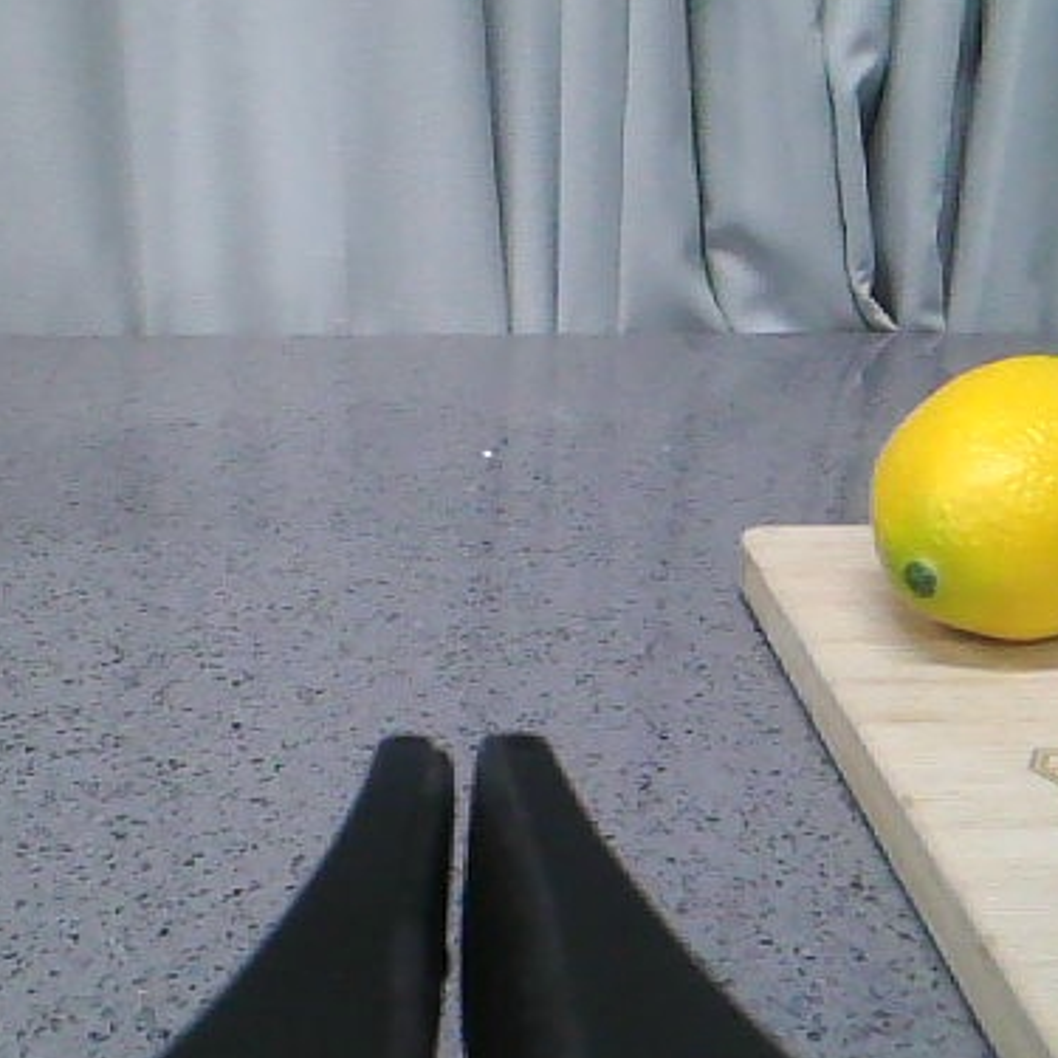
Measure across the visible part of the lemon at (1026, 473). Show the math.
Actual span: about 7.2 cm
Endpoints: (1026, 356), (1026, 639)
Span in pixels = 639 - 356 = 283 px
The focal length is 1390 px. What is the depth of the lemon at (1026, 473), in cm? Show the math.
Depth = focal length * actual span / span in pixels = 1390 * 7.2 / 283 = 35.4 cm
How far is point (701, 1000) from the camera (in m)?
0.073
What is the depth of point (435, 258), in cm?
73.4
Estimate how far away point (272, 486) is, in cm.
51.7
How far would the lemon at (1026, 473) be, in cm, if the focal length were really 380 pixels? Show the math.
Depth = focal length * actual span / span in pixels = 380 * 7.2 / 283 = 9.7 cm
